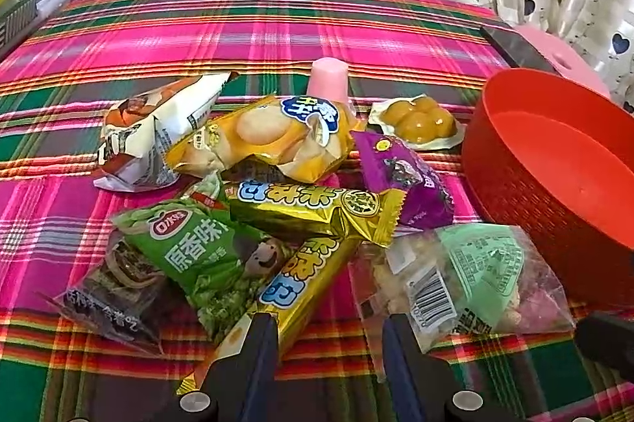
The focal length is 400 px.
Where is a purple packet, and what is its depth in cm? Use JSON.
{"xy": [388, 162], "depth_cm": 21.3}
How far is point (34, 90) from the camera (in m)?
0.31
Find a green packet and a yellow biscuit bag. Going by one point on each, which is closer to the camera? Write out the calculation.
Green packet: at (219, 258), depth ≈ 16.9 cm
Yellow biscuit bag: at (302, 135), depth ≈ 20.1 cm
Comparison: 16.9 < 20.1
Answer: green packet
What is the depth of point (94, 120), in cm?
28.0
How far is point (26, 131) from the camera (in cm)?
26.5
